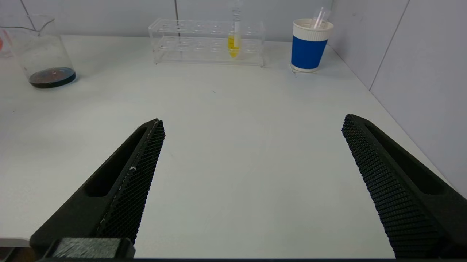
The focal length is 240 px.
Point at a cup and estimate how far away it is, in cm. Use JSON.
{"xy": [310, 37], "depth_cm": 45.0}
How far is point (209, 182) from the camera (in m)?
0.27
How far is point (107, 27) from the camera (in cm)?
64.6
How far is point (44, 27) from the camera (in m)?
0.37
